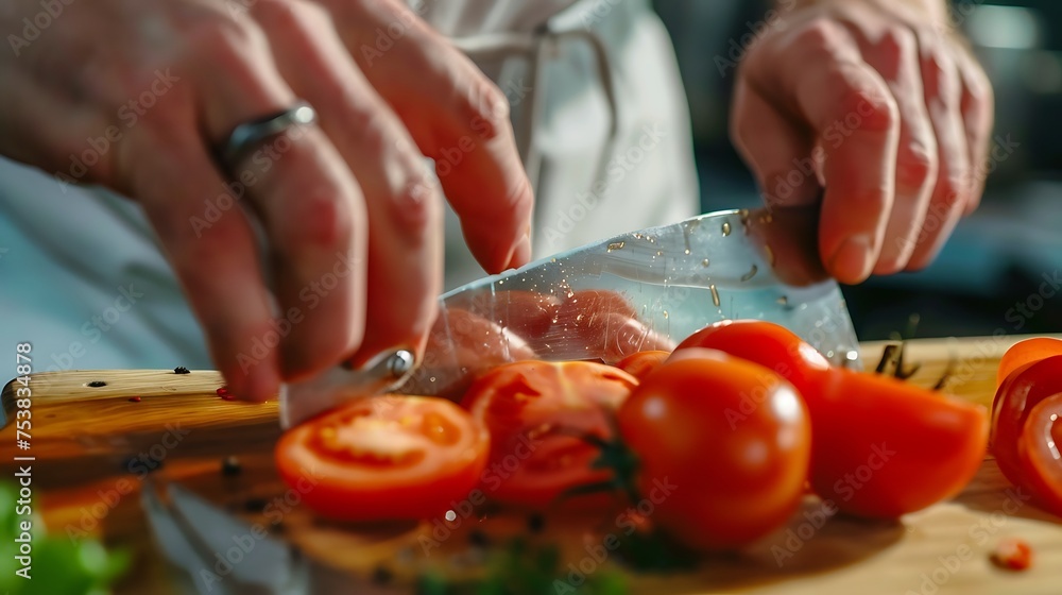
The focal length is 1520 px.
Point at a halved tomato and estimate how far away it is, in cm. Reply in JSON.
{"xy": [383, 459], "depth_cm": 39.9}
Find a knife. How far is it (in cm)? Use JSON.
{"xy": [646, 288], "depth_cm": 51.7}
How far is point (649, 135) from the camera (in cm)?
69.7
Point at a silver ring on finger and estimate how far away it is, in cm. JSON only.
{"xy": [263, 132], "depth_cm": 35.0}
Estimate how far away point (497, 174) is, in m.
0.435
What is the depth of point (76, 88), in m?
0.378
